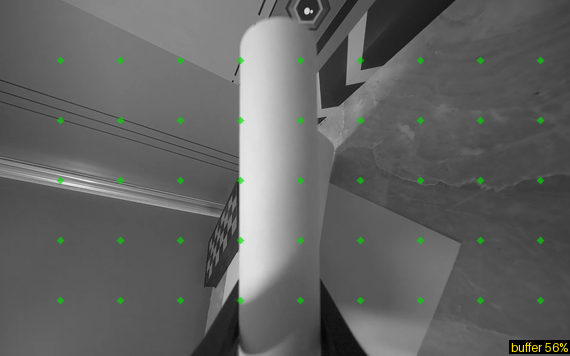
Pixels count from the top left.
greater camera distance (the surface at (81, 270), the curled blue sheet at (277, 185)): the surface at (81, 270)
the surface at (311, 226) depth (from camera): 65 millimetres
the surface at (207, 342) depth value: 60 millimetres
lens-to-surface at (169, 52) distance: 276 millimetres
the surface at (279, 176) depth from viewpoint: 63 millimetres
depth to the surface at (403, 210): 182 millimetres
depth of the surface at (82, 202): 657 millimetres
